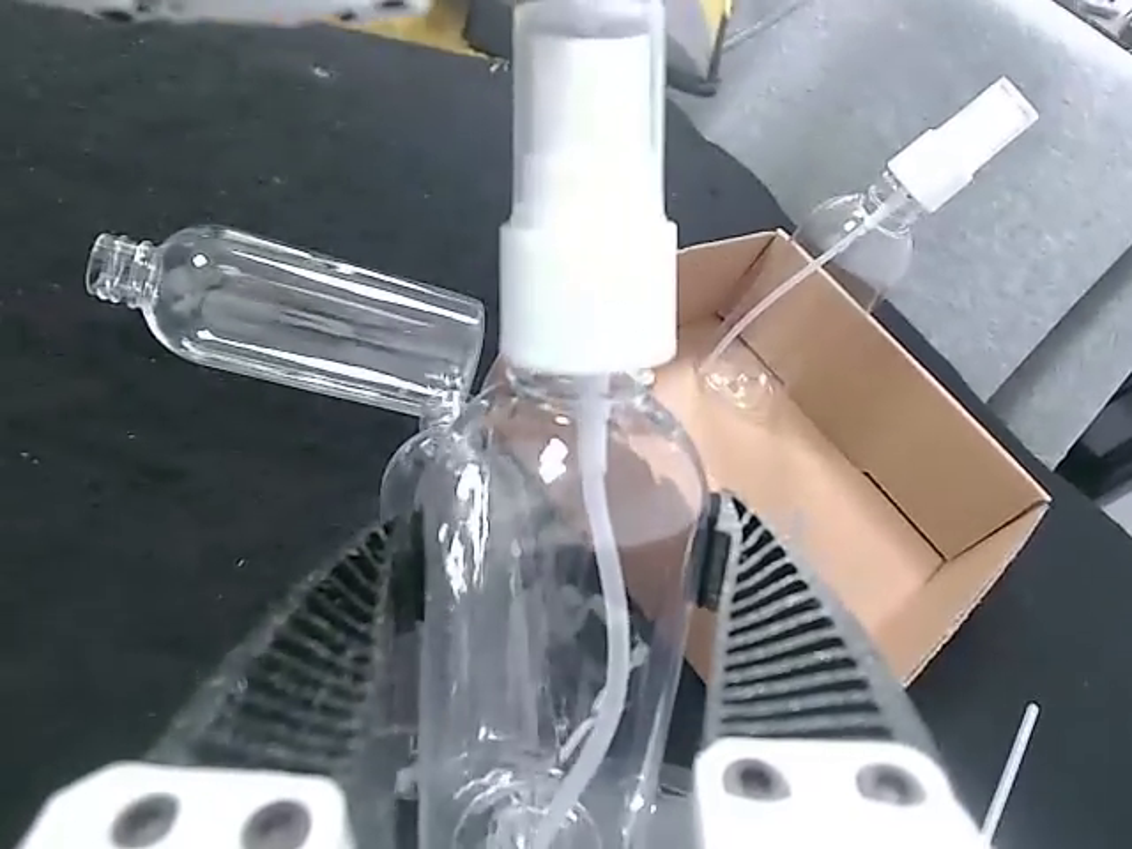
Question: To slide the cardboard box at pixel column 890, row 490 away from the centre of the photo, which side of it should I push, left or right?
Answer: Left.

Question: If someone looks at a mirrored copy of this photo, which side, right or left, should they search for the grey cloth at pixel column 835, row 84?
Answer: Left.

